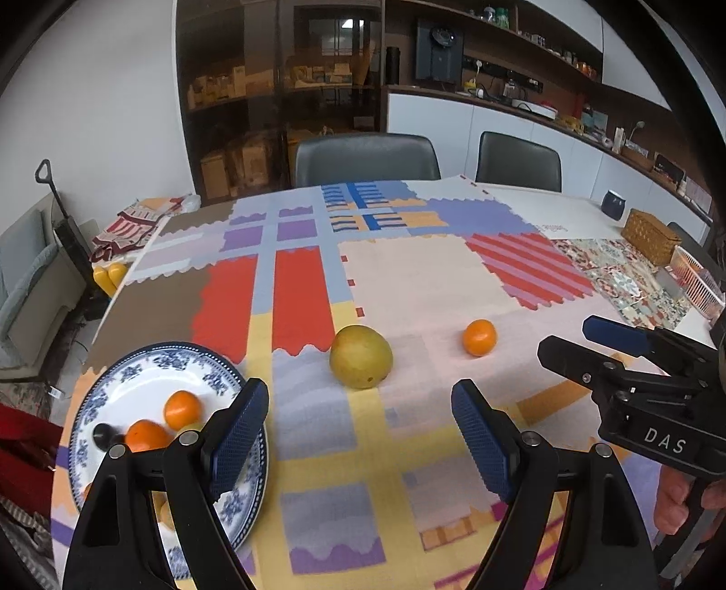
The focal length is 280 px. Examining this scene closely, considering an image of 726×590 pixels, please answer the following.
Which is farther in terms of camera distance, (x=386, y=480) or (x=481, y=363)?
(x=481, y=363)

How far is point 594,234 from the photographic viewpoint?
1.584ft

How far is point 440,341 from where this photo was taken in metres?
0.254

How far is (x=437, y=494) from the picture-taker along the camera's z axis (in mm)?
154

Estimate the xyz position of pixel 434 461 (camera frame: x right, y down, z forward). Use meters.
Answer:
(0.053, 0.109, 0.173)

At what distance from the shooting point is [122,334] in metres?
0.249

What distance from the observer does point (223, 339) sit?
0.252 metres

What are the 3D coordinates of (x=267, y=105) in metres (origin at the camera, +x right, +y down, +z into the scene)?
(-0.397, -0.869, 0.912)

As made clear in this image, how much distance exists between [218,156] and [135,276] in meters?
0.934

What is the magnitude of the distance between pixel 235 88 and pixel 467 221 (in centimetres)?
108.9

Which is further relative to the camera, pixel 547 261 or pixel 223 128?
pixel 223 128

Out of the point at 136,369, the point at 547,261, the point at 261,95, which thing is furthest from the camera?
the point at 261,95

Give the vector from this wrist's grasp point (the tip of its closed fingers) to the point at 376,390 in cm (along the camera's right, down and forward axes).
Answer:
(1.4, 3.1, 8.6)

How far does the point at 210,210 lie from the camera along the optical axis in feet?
1.627

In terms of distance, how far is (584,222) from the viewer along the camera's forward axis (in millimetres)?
529

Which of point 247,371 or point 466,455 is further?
point 247,371

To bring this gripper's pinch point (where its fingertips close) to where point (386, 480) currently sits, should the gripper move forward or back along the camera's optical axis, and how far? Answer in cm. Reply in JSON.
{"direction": "forward", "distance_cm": 3.3}

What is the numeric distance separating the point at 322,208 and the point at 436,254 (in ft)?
0.738

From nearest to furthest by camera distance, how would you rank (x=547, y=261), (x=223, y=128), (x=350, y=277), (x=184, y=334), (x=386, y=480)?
(x=386, y=480)
(x=184, y=334)
(x=350, y=277)
(x=547, y=261)
(x=223, y=128)

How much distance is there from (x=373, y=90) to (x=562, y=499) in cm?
130.5

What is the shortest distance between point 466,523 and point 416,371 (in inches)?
5.24

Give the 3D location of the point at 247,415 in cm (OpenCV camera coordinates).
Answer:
(-4.1, 3.9, 9.2)

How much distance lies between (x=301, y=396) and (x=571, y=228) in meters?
0.642

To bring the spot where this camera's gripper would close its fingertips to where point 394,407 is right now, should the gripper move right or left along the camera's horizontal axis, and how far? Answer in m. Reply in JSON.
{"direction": "right", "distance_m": 0.027}

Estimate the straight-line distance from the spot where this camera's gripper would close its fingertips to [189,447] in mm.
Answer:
83

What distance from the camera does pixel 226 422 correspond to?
0.267 feet

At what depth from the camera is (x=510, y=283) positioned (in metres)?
0.321
